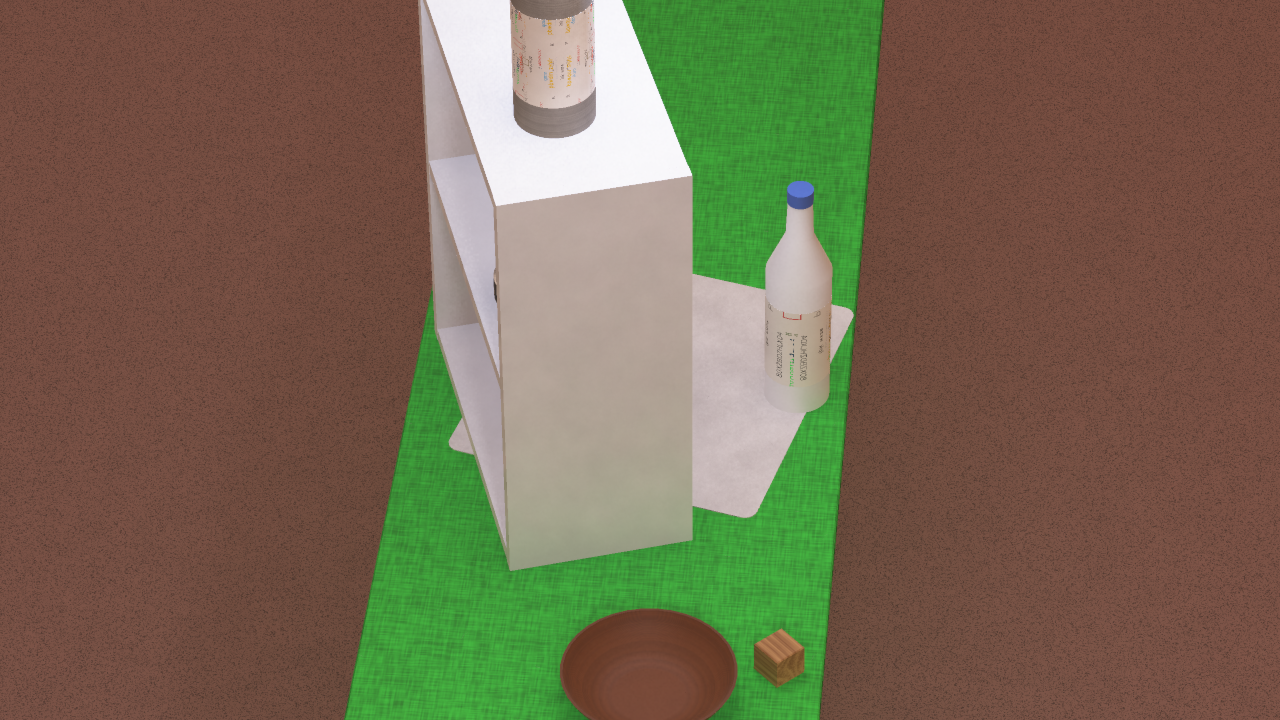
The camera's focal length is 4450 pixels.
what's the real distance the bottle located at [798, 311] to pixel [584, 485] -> Approximately 0.34 m
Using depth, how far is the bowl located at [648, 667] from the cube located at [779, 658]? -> Approximately 0.15 m
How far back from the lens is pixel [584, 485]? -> Approximately 4.89 m
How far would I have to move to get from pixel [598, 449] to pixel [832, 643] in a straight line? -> Approximately 1.06 m
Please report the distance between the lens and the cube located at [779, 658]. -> Approximately 4.79 m
